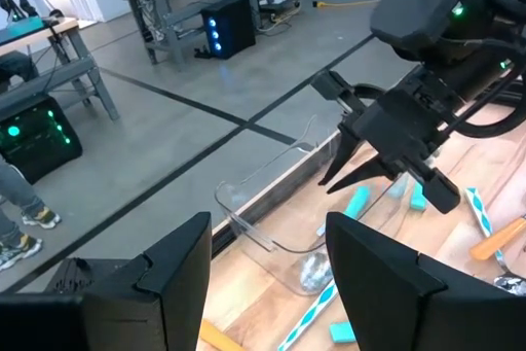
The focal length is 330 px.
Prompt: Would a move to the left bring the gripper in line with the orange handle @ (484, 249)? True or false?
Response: false

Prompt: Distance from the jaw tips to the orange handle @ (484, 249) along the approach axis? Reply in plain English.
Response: To be level with the orange handle @ (484, 249), the gripper must still advance 25 cm.

